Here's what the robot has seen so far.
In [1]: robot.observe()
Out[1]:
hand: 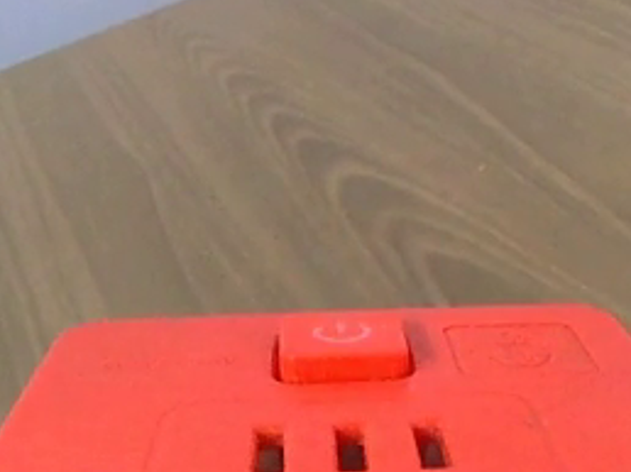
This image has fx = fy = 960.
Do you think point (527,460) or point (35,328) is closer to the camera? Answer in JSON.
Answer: {"estimate": "point (527,460)"}
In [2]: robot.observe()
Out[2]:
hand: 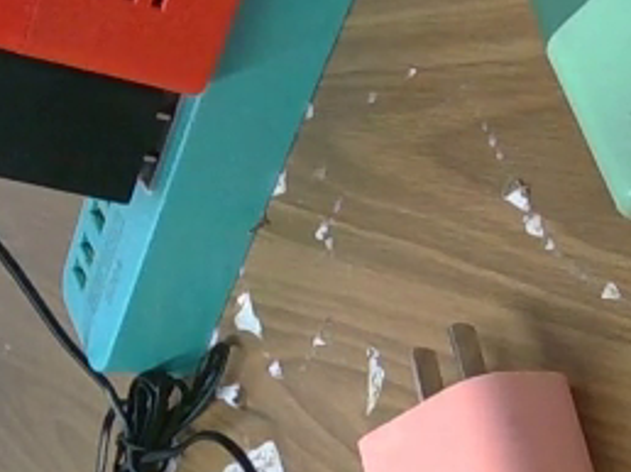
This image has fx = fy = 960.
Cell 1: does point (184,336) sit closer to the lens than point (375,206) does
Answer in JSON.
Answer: {"estimate": true}
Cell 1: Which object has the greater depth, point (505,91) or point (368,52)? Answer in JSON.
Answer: {"estimate": "point (368,52)"}
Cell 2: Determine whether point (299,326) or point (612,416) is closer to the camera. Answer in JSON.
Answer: {"estimate": "point (612,416)"}
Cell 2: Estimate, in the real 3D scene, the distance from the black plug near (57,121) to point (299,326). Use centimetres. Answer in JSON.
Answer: {"estimate_cm": 7.8}
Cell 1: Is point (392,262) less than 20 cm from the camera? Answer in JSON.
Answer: {"estimate": false}
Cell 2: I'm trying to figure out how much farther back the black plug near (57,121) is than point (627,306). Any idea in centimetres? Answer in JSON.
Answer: {"estimate_cm": 6.8}
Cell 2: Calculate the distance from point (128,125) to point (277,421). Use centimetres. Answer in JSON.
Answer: {"estimate_cm": 8.6}
